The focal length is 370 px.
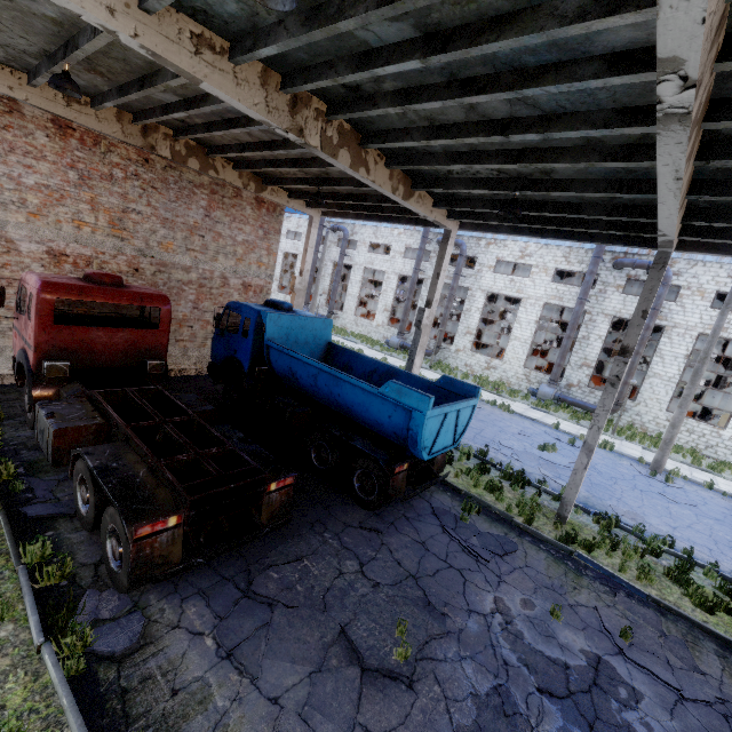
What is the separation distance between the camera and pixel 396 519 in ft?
28.7

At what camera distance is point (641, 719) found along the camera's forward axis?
5383 millimetres

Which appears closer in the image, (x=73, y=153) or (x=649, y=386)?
(x=73, y=153)

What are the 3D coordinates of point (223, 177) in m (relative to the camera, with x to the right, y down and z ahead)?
(-5.07, -6.70, 13.03)

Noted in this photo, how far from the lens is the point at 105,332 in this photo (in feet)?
29.6

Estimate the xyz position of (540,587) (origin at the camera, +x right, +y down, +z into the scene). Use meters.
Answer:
(3.63, 4.61, 7.62)

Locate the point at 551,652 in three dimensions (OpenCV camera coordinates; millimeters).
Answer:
(3126, 4819, 6156)

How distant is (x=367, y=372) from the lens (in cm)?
1188

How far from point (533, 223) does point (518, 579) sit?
8959mm

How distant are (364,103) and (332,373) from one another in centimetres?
568

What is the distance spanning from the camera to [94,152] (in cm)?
1079

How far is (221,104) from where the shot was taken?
25.5 feet

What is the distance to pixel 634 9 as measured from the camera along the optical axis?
11.1 feet

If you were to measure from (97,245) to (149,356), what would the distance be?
461 cm

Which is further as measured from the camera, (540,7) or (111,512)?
(111,512)

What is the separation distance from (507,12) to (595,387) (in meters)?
29.0

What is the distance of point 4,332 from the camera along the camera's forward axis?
10508 millimetres

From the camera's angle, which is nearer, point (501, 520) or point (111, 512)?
point (111, 512)

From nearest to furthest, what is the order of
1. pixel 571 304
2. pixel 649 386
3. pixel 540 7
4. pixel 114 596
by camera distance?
pixel 540 7
pixel 114 596
pixel 649 386
pixel 571 304

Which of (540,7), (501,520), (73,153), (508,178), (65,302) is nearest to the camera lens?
(540,7)

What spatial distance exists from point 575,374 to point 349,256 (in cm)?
2448

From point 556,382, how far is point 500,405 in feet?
23.7

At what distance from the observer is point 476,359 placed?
3072 cm
